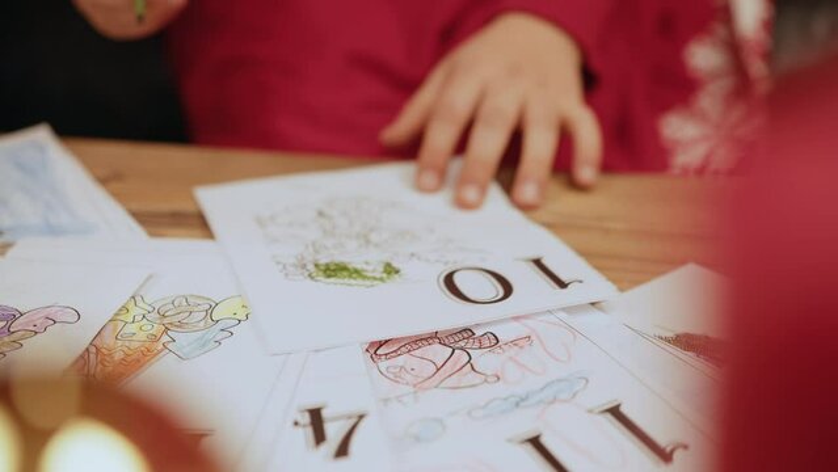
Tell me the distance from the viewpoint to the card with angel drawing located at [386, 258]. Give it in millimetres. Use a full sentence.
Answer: Looking through the camera, the card with angel drawing located at [386, 258] is about 512 millimetres away.
